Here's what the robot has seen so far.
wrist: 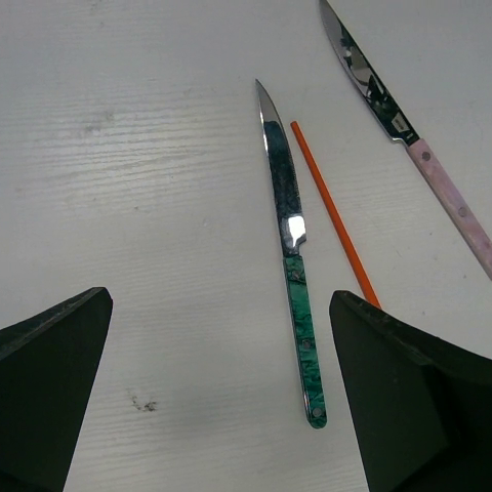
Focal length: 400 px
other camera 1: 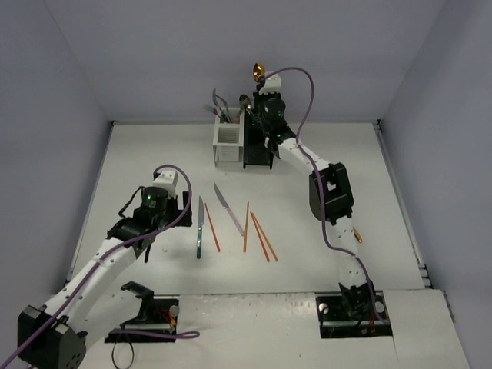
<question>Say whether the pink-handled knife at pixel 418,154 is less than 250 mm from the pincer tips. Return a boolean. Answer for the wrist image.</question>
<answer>true</answer>
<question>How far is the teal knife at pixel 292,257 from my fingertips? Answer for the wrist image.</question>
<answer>roughly 123 mm</answer>
